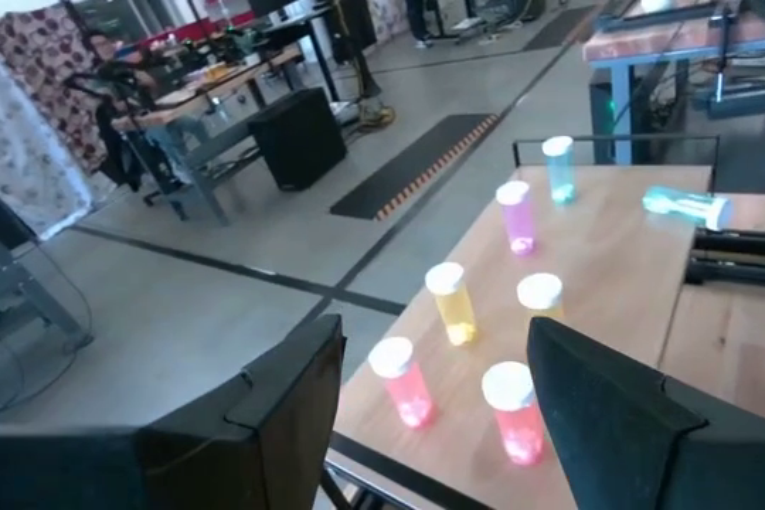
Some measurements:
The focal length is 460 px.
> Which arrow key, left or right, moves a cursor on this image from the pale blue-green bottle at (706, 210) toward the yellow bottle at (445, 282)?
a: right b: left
b
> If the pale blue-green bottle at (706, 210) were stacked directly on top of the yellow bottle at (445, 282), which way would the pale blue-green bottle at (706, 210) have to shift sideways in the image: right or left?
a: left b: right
a
